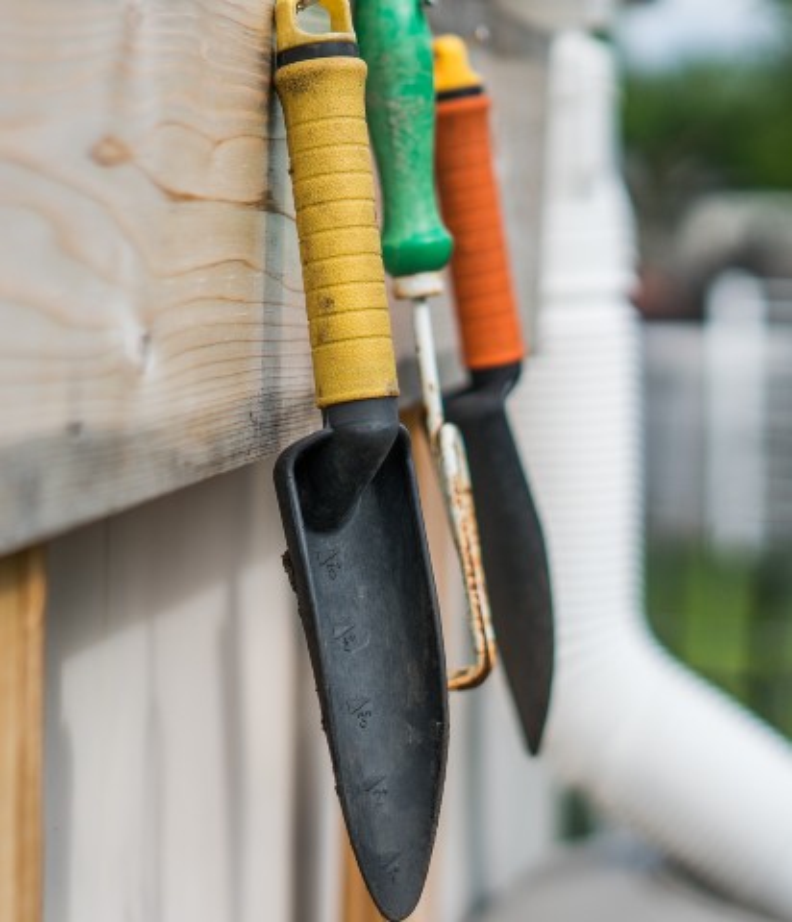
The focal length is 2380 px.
Q1. From where this photo was taken, how far away is the second black trowel blade at <508, 546>?
A) 101.8 centimeters B) 52.0 centimeters
A1. A

Q2. State how much farther from the camera the garden trowel at <493, 388> is than the spot at pixel <62, 118>.
A) 115.6 centimeters B) 237.0 centimeters C) 56.4 centimeters D) 27.5 centimeters
A2. D

Q3. Which one is closer to the lens, the orange rubber grip at <475, 235> or the spot at pixel <135, 335>, in this image?
A) the orange rubber grip at <475, 235> B) the spot at pixel <135, 335>
A3. B

Q4. From the camera, how far is the spot at pixel <79, 62>?
A) 77.5 centimeters B) 219.6 centimeters C) 46.0 centimeters D) 130.5 centimeters
A4. A

Q5. Camera distance of the spot at pixel <43, 18>?
A) 23.7 centimeters B) 75.1 centimeters C) 42.1 centimeters
A5. B

